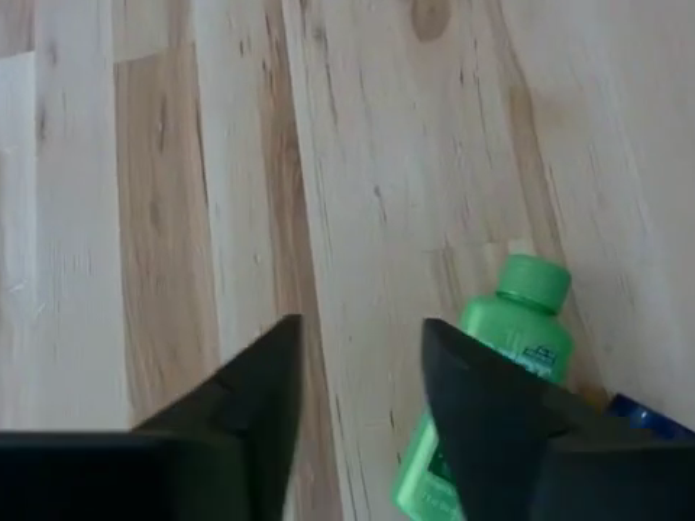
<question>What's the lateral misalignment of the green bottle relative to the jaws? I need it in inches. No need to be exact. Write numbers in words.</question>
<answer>Right two inches</answer>
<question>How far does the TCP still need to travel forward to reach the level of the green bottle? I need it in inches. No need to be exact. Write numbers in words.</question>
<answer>Two inches</answer>
